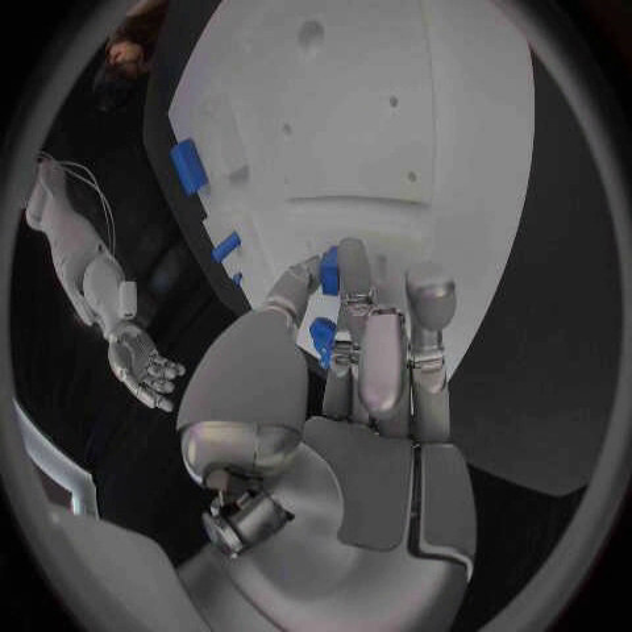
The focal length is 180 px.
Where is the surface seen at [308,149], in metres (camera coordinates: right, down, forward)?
(-0.006, -0.088, 0.100)

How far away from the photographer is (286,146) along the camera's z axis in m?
0.108

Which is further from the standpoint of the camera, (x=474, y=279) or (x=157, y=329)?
(x=157, y=329)

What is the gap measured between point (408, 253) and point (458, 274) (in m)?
0.037

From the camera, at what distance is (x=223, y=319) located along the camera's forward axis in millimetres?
1142

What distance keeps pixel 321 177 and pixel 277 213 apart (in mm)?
72

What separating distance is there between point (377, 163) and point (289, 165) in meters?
0.068

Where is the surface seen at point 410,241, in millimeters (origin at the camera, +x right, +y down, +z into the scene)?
(57, -37, 100)

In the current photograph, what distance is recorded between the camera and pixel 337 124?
8.0 centimetres

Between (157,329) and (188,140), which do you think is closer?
(188,140)

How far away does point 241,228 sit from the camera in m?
0.197

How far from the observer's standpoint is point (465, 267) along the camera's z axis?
0.091m

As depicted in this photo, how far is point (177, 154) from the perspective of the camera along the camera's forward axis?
0.153 m

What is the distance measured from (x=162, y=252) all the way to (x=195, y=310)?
43.8cm

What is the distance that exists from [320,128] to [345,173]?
2.8 cm

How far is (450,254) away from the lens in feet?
0.305

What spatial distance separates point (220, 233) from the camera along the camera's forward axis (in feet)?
0.797

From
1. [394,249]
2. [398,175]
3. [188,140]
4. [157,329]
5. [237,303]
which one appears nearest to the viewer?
[398,175]

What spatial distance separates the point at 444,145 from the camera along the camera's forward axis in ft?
0.205

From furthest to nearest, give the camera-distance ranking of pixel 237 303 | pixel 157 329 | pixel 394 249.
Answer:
pixel 157 329 → pixel 237 303 → pixel 394 249

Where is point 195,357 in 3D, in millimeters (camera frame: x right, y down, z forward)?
(-784, 209, 985)

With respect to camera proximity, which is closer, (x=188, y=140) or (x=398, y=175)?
(x=398, y=175)

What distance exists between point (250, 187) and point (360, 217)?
0.121m
